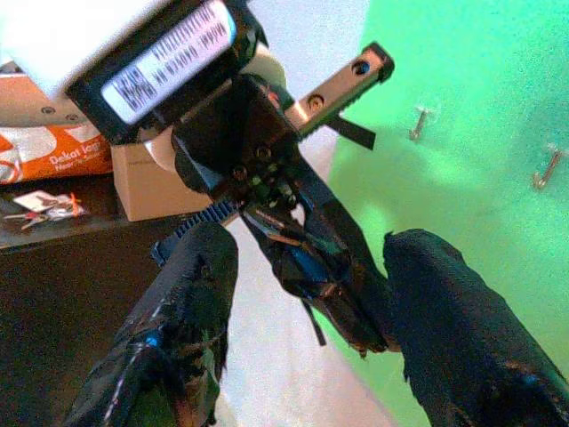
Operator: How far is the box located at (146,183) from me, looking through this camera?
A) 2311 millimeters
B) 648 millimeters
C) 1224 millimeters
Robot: B
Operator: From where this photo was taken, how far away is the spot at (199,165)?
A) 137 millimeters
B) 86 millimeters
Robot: A
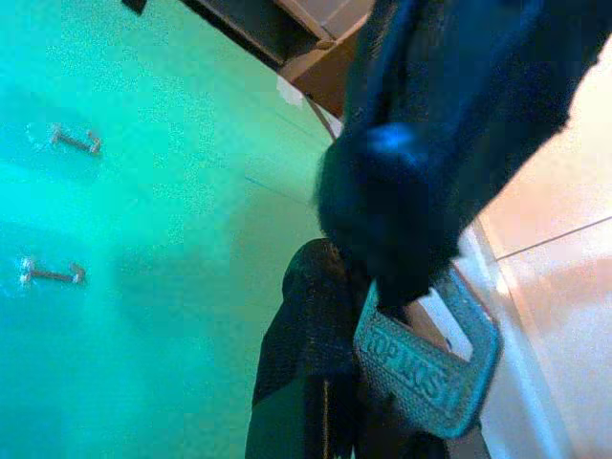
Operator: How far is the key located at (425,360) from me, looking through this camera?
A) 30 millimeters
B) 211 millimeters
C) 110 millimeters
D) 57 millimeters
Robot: D
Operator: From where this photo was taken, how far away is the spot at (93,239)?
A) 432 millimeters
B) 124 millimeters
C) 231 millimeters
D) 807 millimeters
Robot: C
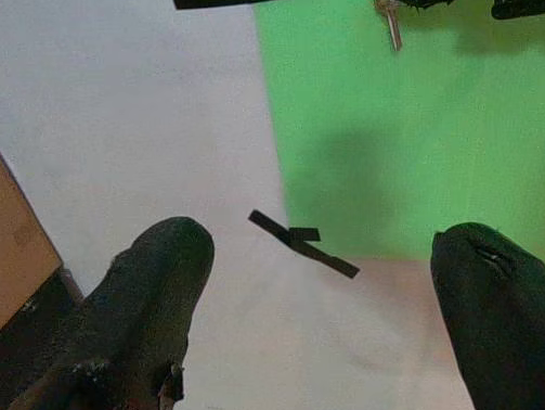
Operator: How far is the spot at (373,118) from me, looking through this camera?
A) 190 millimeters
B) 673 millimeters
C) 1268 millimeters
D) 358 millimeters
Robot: D
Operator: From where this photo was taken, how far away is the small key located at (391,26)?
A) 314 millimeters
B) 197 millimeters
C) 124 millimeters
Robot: A
